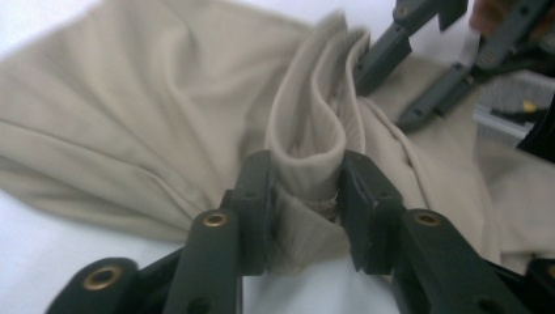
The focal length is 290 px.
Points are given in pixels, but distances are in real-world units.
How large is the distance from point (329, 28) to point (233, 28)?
6.9cm

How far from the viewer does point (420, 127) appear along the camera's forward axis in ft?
0.500

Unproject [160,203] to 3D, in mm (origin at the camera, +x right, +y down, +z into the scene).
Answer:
(-41, 16, 100)

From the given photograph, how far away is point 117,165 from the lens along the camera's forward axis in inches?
4.07

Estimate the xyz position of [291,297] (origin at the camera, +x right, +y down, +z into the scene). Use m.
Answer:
(0.005, 0.048, 0.096)

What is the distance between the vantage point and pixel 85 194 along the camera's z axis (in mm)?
102

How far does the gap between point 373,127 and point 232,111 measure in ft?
0.233

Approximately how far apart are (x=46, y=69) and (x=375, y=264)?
0.165 m

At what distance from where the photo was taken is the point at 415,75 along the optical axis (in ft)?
0.600

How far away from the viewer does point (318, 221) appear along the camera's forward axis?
3.70 inches

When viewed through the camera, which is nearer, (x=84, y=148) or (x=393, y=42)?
(x=84, y=148)

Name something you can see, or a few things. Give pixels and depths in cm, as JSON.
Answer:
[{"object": "ribbed waistband", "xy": [314, 131], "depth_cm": 12.3}]

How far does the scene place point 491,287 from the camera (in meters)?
0.049

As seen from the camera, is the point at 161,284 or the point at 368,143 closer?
the point at 161,284

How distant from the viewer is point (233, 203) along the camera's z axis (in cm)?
7.3

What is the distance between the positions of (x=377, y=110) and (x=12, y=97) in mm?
172

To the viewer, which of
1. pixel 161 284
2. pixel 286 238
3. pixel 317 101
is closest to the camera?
pixel 161 284

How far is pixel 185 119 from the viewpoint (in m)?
0.130
